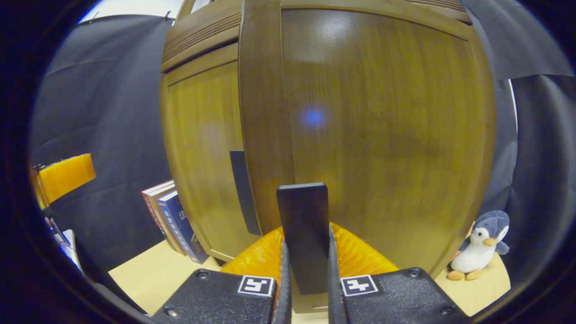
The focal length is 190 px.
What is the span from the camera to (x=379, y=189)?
195 millimetres

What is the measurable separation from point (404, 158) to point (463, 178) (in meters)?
0.09

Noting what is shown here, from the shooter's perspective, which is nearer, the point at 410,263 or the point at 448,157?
the point at 448,157

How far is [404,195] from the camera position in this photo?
18.6cm

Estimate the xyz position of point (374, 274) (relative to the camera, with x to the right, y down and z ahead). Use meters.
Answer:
(0.038, 0.060, 0.065)

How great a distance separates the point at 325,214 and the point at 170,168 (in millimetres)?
354

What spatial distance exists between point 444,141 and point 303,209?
17.2cm

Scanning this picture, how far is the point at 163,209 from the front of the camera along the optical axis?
1.311ft

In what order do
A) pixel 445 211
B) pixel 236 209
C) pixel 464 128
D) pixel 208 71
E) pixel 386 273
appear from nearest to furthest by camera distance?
pixel 386 273
pixel 464 128
pixel 445 211
pixel 208 71
pixel 236 209

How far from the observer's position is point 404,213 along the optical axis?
19.2 cm

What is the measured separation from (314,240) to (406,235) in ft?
0.55

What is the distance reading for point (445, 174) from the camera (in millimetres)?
159

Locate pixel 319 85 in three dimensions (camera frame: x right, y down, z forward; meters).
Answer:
(0.031, -0.091, 0.181)

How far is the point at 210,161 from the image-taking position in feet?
0.95

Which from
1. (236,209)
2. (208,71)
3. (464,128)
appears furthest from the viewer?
(236,209)

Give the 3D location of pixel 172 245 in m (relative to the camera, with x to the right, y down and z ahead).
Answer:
(-0.409, 0.327, 0.500)

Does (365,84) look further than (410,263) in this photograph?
No

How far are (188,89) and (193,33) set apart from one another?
130mm

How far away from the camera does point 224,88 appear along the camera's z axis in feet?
0.78

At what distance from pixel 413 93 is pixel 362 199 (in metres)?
0.15

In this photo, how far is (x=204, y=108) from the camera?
0.26 meters

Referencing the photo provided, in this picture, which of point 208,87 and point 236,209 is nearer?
point 208,87

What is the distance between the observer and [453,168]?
0.500 feet
